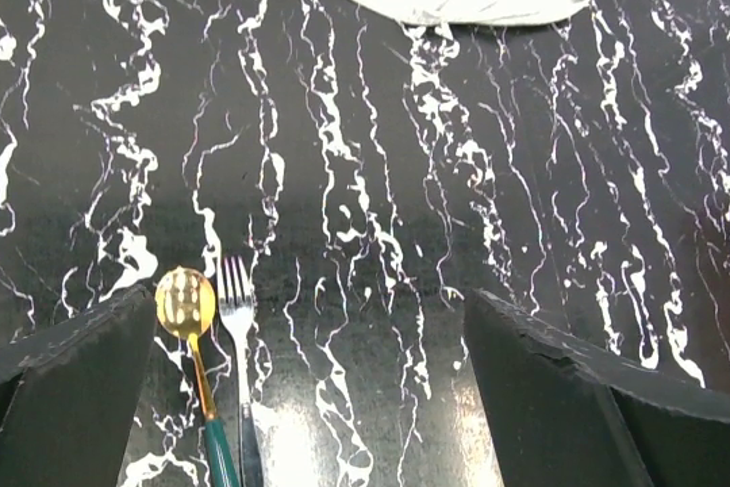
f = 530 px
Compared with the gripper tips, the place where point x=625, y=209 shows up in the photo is higher.
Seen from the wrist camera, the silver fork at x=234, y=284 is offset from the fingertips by 6.0 cm to the left.
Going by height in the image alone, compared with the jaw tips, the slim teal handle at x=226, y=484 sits lower.
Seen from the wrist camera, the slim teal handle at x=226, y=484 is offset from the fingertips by 5.8 cm to the left.
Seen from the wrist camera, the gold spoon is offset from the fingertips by 8.9 cm to the left.
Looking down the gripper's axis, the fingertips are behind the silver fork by 13.3 cm.
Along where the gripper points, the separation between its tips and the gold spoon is 11.4 cm.
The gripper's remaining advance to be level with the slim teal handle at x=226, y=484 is 1.2 cm.
